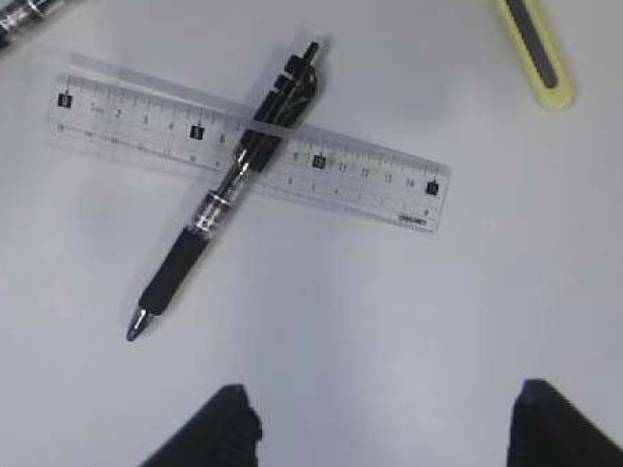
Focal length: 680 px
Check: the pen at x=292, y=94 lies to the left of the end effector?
Yes.

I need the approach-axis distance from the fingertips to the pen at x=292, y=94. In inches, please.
7.2 inches.

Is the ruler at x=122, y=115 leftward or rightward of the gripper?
Left.

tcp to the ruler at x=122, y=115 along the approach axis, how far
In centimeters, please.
17.3 centimeters.

